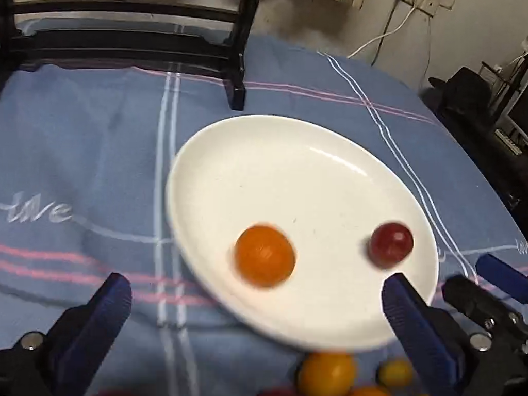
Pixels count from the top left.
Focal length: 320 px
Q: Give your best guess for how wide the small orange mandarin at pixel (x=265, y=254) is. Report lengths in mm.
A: 45 mm
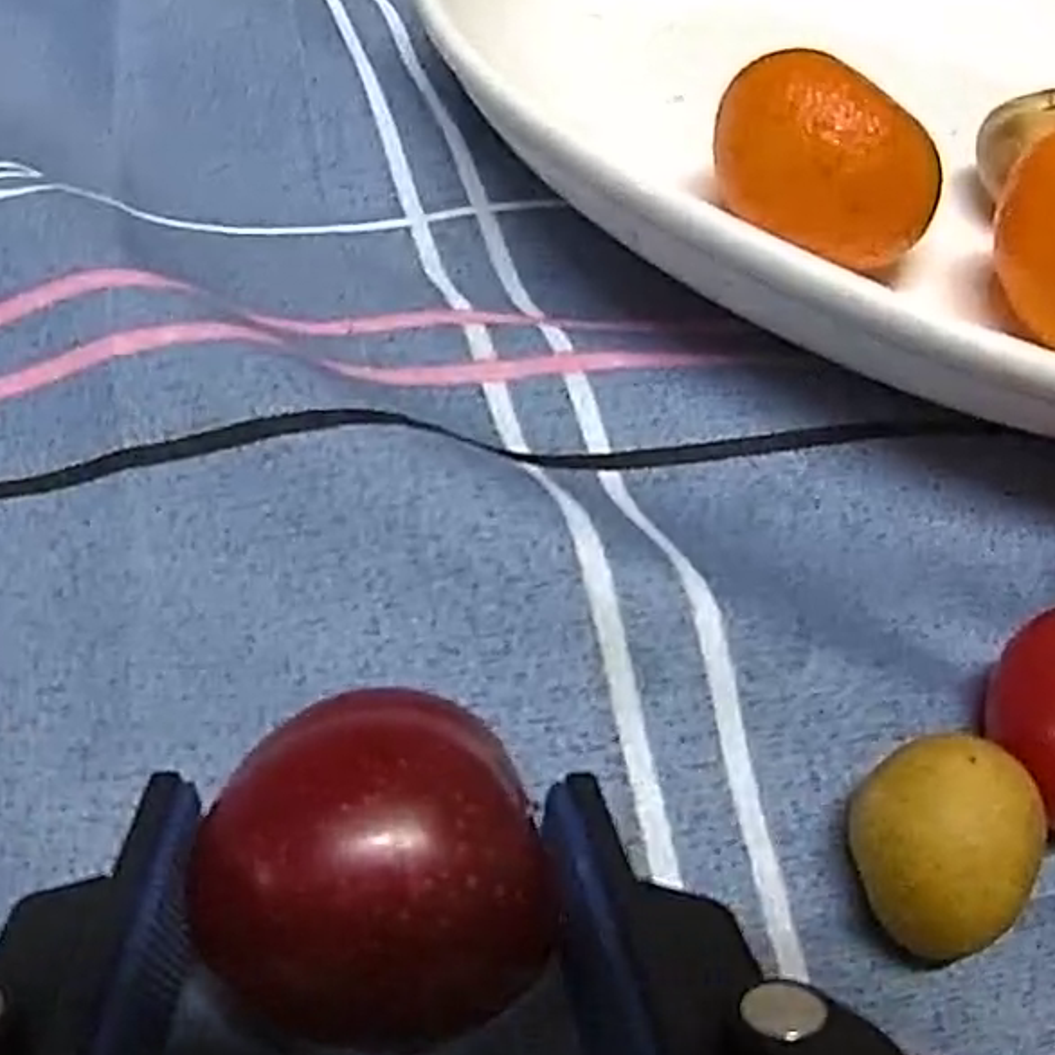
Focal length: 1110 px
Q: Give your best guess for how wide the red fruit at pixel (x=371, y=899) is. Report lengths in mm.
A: 35 mm
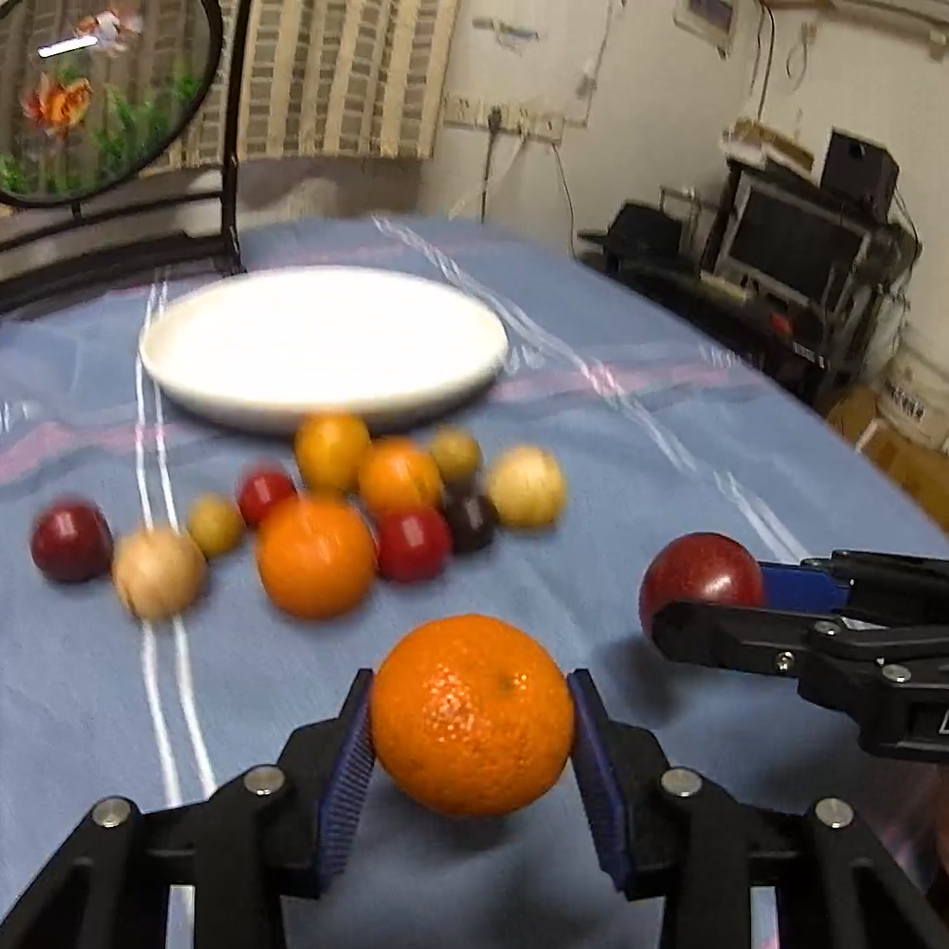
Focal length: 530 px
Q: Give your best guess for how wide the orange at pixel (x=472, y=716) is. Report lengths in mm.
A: 41 mm
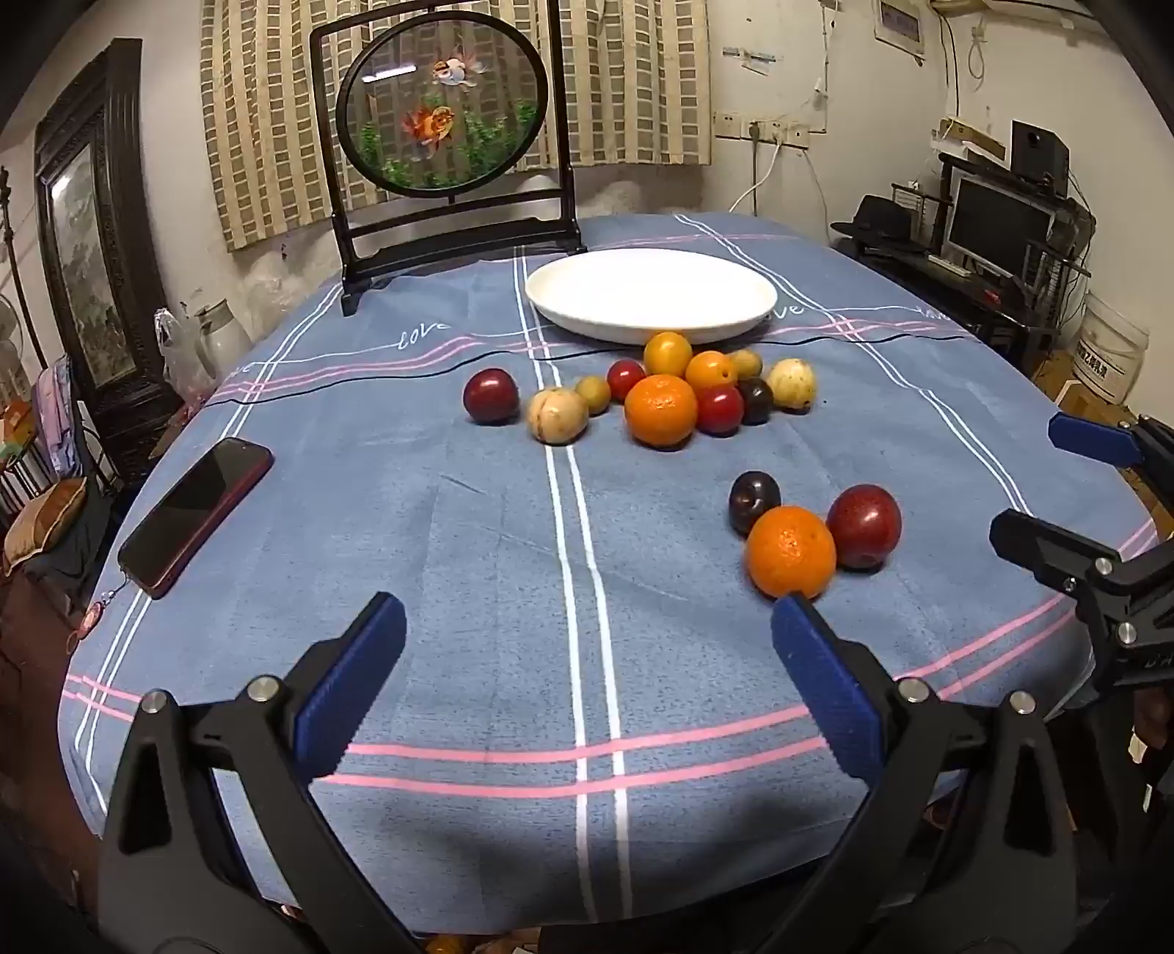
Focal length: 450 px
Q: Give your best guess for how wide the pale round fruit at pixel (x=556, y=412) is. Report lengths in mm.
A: 40 mm
